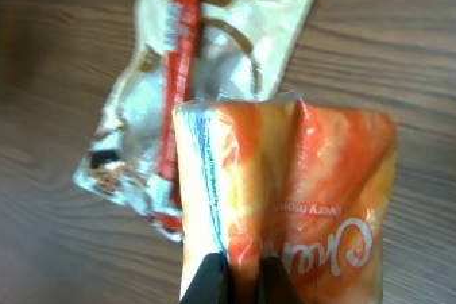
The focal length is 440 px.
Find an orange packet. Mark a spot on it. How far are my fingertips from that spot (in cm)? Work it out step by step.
Where the fingertips would meet: at (248, 279), depth ~ 9.5 cm
Orange packet: at (288, 162), depth ~ 9.8 cm
Ahead = object depth - fingertip depth = 9.8 - 9.5 = 0.3 cm
Right of the fingertips ~ 0.9 cm
Down from the fingertips ~ -2.5 cm
Distance = sqrt(ahead**2 + right**2 + down**2) = sqrt(0.3**2 + 0.9**2 + (-2.5)**2) = 2.7 cm
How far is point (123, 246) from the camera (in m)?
0.381
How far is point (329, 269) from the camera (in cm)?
10.3
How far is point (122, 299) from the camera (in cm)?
38.5
